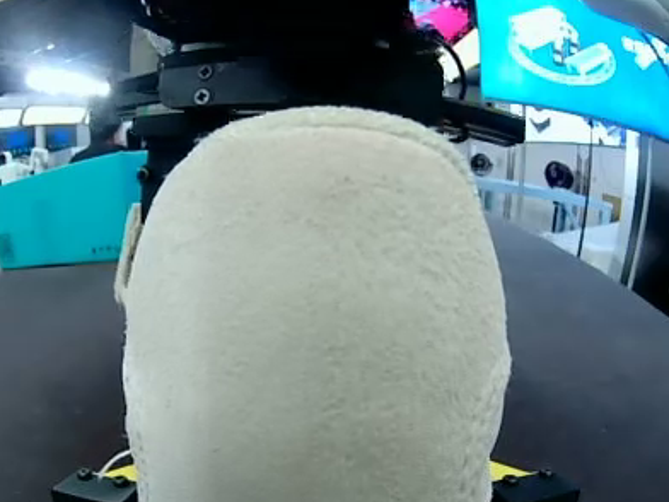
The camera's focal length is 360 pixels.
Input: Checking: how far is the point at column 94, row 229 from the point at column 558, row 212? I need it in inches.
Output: Around 135.5 inches
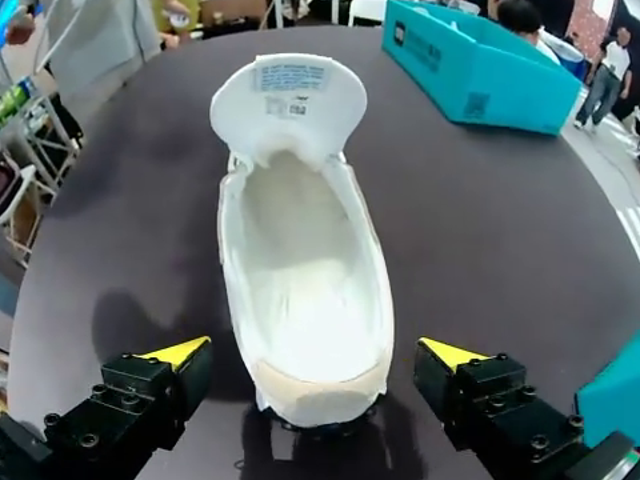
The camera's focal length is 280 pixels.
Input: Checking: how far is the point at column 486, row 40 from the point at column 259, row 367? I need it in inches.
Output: Around 33.9 inches
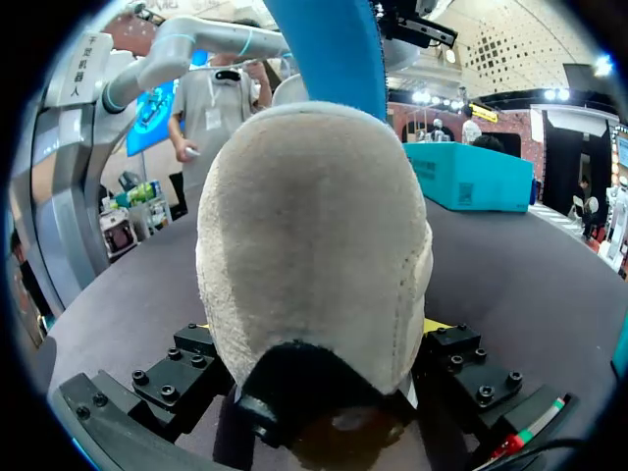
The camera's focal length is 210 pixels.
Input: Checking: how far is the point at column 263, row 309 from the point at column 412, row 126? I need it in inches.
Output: Around 222.2 inches
